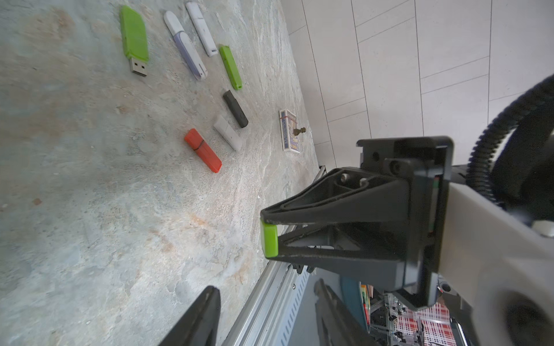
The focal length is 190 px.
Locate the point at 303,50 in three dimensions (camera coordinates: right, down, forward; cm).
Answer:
(10.4, -36.8, 58.1)

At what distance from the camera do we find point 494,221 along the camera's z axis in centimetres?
8.7

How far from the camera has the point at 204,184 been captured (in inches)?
8.96

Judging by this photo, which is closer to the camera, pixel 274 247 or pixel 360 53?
pixel 274 247

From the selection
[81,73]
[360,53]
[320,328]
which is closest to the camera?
[320,328]

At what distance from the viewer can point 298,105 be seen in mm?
544

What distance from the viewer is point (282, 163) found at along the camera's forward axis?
410 mm

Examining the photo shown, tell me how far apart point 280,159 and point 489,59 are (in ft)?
1.76

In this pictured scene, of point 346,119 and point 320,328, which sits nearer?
point 320,328

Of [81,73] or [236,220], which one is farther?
[236,220]

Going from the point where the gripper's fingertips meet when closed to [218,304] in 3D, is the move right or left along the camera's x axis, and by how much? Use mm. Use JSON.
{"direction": "left", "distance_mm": 24}

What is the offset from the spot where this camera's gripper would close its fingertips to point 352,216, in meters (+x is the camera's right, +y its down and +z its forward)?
(0.051, -0.030, 0.023)

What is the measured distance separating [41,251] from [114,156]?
7.0 centimetres

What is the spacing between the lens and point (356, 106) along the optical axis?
590mm

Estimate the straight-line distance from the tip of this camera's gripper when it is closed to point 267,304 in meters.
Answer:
0.24

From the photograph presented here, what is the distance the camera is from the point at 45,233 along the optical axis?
117 mm

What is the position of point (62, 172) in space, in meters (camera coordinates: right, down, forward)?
(-0.136, -0.006, 0.127)

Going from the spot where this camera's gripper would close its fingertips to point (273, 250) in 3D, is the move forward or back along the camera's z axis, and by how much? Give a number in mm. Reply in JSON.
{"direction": "forward", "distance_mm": 26}

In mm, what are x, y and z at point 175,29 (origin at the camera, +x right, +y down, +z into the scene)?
(-102, -155, 210)

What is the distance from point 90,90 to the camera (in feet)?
0.47

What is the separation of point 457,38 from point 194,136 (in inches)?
25.10

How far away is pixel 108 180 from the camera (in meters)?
0.15

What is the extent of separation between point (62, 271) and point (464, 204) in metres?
0.24

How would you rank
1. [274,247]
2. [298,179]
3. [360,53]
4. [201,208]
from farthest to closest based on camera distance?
[360,53], [298,179], [201,208], [274,247]

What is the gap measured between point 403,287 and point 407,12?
0.62m

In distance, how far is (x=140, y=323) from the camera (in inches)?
6.09
